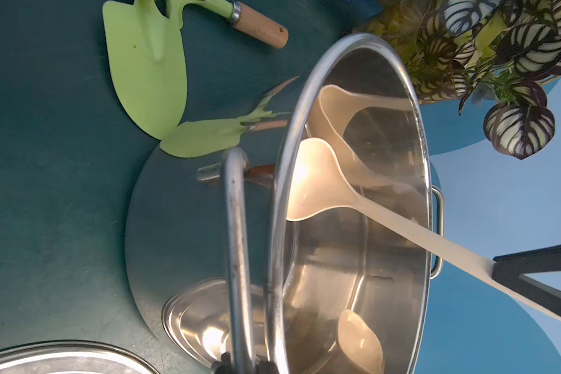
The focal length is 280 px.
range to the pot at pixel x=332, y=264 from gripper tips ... 24.8cm
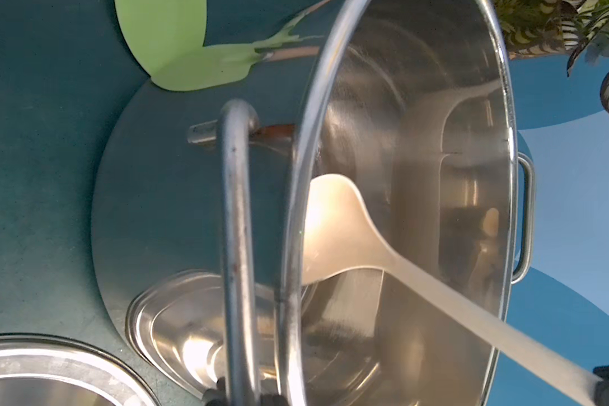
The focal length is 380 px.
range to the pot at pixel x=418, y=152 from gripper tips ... 24.4cm
